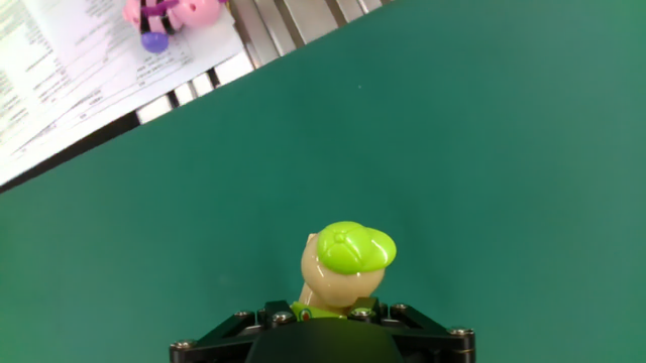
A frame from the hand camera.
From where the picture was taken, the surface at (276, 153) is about 0.376m away.
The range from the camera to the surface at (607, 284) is 0.323m.
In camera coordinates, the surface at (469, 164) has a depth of 0.350m.
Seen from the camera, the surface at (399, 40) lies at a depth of 0.373m.
